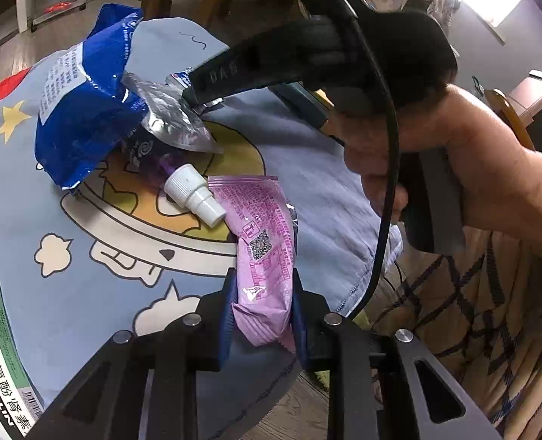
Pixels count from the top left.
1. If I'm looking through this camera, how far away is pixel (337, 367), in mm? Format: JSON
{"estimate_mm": 55}
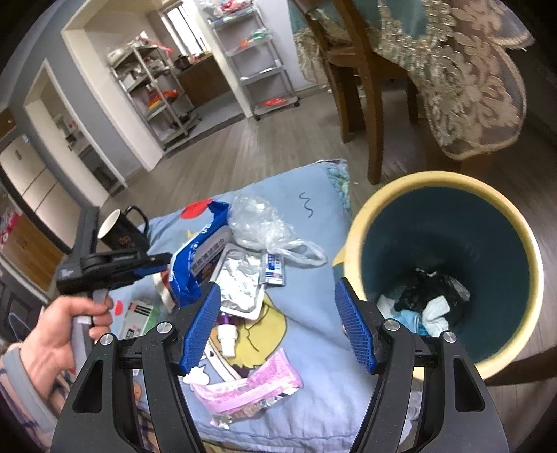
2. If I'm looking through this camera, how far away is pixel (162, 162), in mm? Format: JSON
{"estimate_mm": 1802}
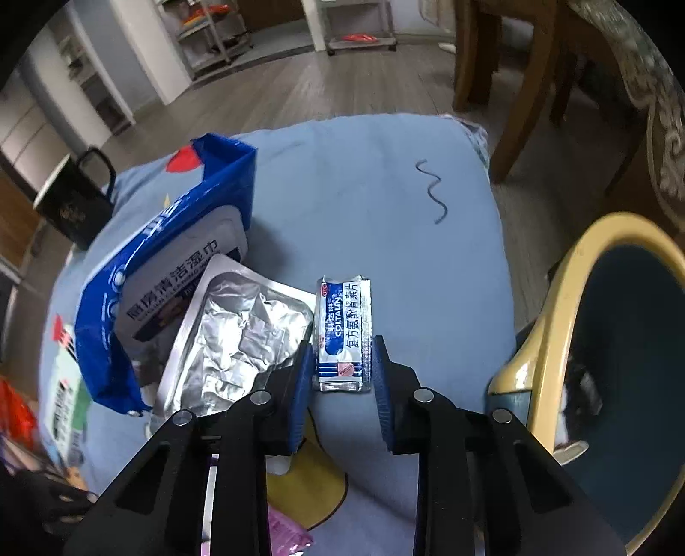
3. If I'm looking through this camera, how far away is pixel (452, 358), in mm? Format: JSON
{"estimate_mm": 115}
